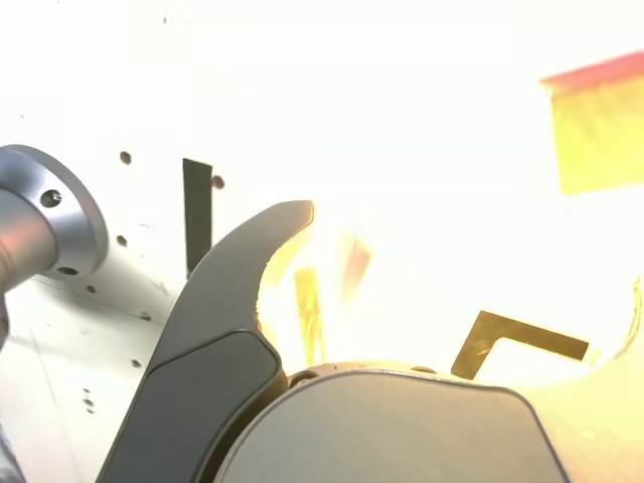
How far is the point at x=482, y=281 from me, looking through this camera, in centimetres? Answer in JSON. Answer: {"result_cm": 21.7}
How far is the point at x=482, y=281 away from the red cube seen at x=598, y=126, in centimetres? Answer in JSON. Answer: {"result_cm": 9.2}
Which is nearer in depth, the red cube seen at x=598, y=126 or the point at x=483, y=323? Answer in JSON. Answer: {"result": "red cube seen at x=598, y=126"}
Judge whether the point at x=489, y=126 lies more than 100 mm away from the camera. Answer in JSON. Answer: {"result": true}
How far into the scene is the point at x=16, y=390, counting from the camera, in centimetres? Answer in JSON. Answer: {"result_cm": 45.1}
